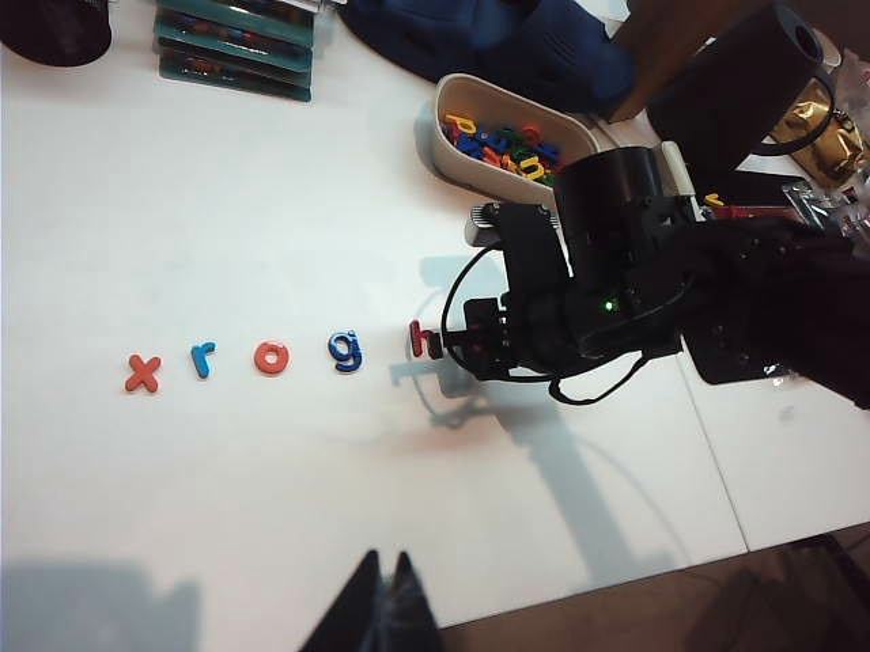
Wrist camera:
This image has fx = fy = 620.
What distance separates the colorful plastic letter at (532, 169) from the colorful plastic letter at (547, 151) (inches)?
1.5 inches
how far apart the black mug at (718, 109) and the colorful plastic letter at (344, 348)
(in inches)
22.1 inches
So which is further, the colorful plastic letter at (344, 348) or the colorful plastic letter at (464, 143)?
The colorful plastic letter at (464, 143)
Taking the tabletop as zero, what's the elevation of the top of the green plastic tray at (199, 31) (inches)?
1.3 inches
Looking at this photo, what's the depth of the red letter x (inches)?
16.3 inches
